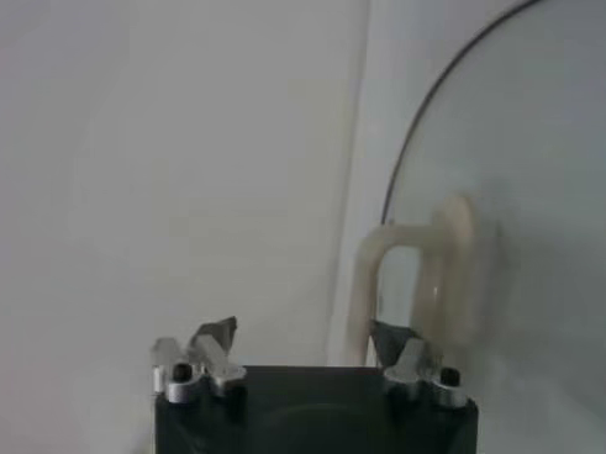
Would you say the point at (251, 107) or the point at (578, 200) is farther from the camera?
The point at (251, 107)
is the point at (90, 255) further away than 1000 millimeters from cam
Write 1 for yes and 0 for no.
0
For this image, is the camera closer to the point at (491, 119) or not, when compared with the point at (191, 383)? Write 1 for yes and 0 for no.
0
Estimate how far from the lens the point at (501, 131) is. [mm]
About 193 millimeters
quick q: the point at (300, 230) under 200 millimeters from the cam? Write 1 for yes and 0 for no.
0
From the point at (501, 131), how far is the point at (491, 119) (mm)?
About 11 millimeters
